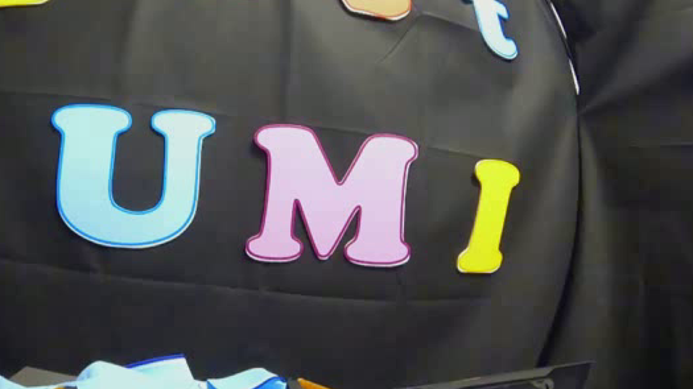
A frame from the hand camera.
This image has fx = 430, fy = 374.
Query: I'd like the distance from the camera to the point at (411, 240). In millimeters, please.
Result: roughly 985 millimetres
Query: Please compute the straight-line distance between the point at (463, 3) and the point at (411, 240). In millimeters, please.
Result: roughly 780 millimetres
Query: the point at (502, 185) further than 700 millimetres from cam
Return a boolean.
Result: true
